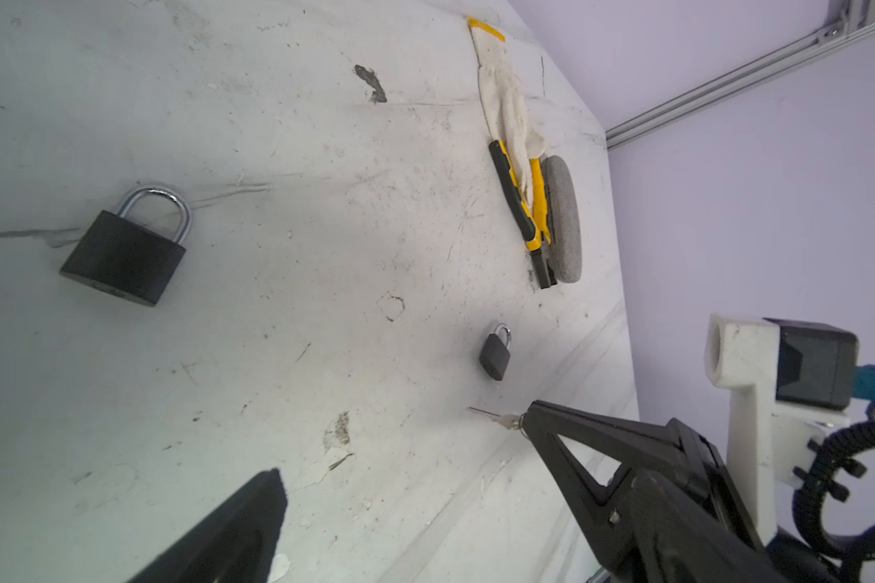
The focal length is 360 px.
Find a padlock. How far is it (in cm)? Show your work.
Position in the image: (121, 261)
Opposite edges: (105, 292), (163, 187)
Apparent size = √((163 - 105)² + (292 - 187)²) = 120 px
True size ≈ 5.4 cm
Depth = focal length × true size / apparent size = 360 × 5.4 / 120 = 16.2 cm
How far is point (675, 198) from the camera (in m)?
0.71
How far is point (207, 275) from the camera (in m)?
0.18
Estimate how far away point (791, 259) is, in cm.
58.8
